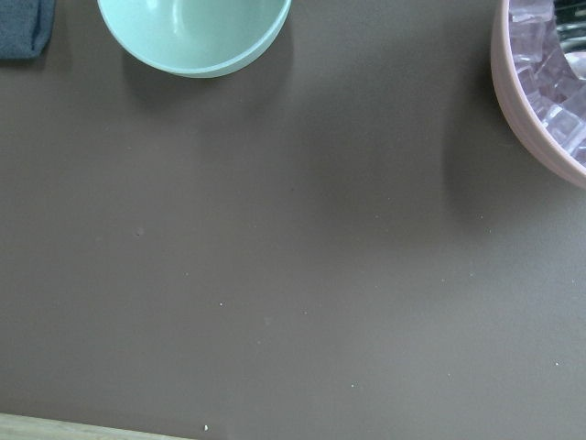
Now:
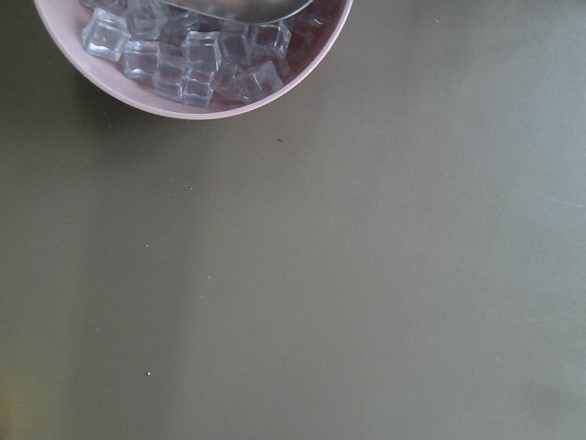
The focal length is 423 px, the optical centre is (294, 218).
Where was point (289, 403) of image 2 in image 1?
out of view
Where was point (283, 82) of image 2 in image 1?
out of view
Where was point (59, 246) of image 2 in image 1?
[452, 378]
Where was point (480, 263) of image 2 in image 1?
out of view
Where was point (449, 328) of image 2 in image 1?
out of view
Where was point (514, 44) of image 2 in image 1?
out of view
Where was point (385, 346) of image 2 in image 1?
out of view
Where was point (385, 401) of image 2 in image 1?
out of view
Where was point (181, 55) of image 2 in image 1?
out of view
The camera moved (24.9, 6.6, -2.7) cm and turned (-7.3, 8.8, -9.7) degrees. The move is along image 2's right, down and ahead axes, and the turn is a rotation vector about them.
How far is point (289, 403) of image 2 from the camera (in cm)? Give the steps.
In image 1: out of view, so can't triangulate
Estimated depth ≈ 38.6 cm
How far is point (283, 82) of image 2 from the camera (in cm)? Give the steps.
In image 1: out of view, so can't triangulate
Estimated depth ≈ 28.0 cm
